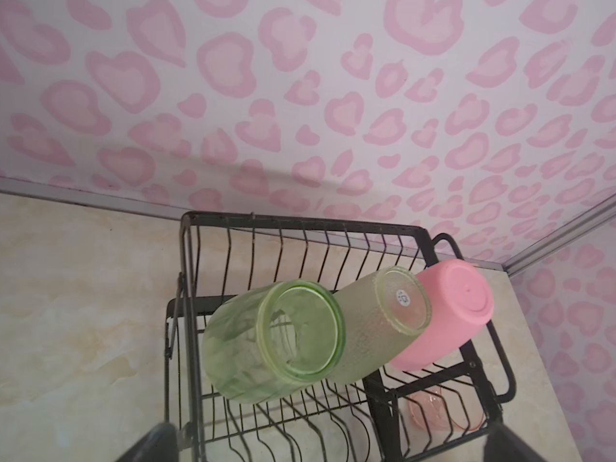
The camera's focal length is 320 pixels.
Which way should a virtual pan shift the view, right or left, so that the opaque pink cup drifts toward the centre? -> right
From which side should air be blown at the opaque pink cup to move it away from the photo's middle, right or left? -> left
